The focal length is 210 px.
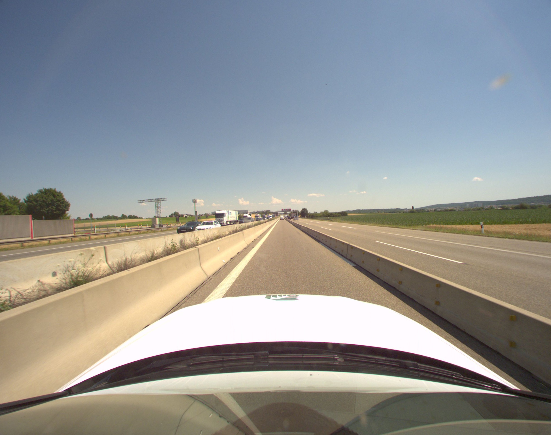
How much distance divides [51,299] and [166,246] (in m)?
7.58

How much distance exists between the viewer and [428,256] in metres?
7.67

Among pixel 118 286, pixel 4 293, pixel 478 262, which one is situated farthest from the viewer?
pixel 478 262

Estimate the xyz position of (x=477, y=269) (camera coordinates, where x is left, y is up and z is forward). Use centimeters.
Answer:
(-548, -146, 570)

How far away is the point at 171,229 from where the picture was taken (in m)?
41.0

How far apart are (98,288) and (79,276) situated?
3457 millimetres

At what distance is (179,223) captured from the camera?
172 feet

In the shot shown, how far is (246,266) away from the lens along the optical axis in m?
6.55

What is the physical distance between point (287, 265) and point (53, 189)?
7000cm

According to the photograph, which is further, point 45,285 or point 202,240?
point 202,240

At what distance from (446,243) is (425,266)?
22.1 feet

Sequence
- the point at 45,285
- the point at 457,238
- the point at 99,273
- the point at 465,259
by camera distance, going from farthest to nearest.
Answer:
1. the point at 457,238
2. the point at 465,259
3. the point at 99,273
4. the point at 45,285

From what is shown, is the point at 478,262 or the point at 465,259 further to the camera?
the point at 465,259

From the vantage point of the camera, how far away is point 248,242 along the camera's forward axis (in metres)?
11.7

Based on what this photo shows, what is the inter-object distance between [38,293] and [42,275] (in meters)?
0.79

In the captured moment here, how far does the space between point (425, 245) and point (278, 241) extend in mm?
7882

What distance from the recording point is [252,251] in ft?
30.9

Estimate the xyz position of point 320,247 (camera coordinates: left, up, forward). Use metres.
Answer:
(-2.09, -1.53, 10.37)

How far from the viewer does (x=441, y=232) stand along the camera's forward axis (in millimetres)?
18722

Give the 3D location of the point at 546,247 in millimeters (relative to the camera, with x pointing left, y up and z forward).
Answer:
(-12139, -1425, 9368)

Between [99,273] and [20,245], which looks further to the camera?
[20,245]

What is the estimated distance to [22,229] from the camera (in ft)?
78.1

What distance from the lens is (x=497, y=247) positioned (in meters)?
9.71
